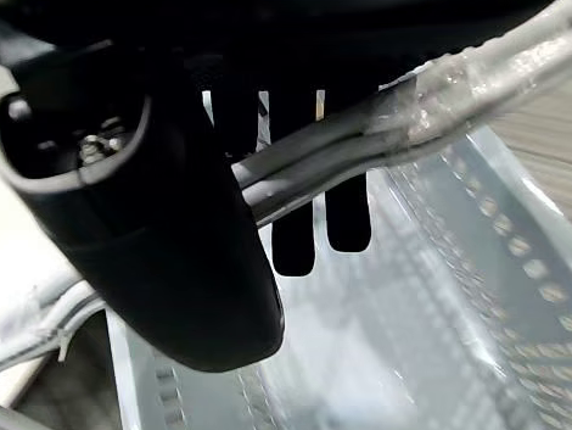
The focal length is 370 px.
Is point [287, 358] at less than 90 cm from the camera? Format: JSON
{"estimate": true}
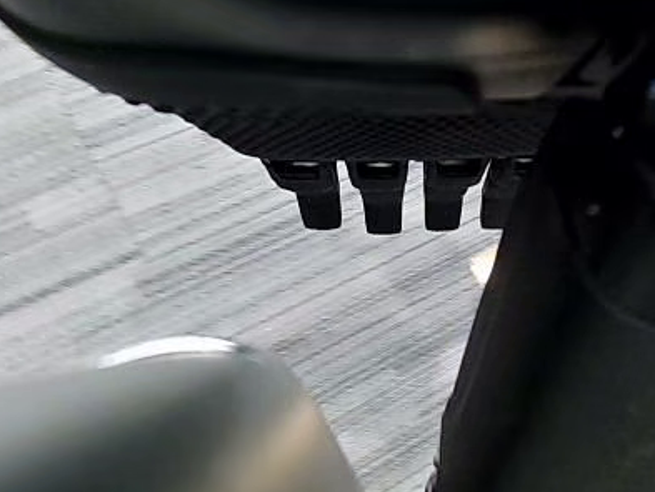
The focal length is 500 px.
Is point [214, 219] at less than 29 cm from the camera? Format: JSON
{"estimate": false}
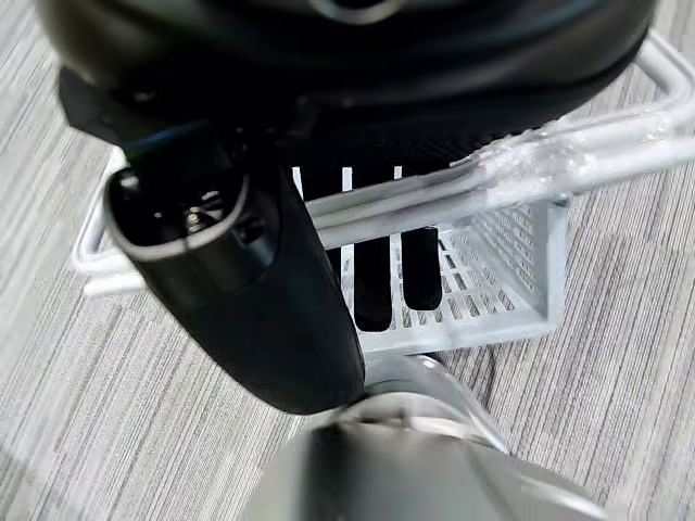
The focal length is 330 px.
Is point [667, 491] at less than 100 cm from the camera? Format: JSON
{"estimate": true}
